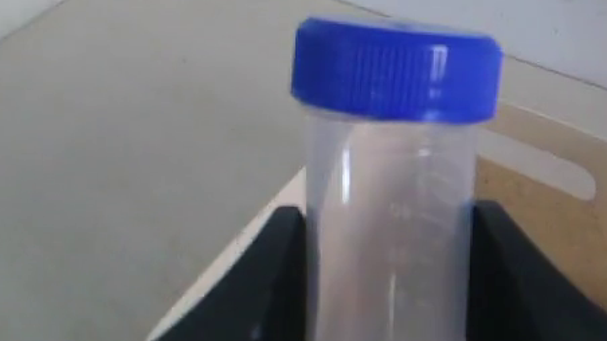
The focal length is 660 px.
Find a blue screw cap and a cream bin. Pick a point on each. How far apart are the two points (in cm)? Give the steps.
Blue screw cap: at (395, 71), depth ≈ 9.5 cm
Cream bin: at (590, 238), depth ≈ 38.8 cm
Gap across the image ≈ 15.2 cm
Depth gap = 38.8 − 9.5 = 29.3 cm
Straight-line distance = √(gap across the image² + depth gap²) = √(15.2² + 29.3²) = 33.0 cm
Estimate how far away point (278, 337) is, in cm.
8.2
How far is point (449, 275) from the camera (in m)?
0.104
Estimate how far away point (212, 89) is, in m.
0.654
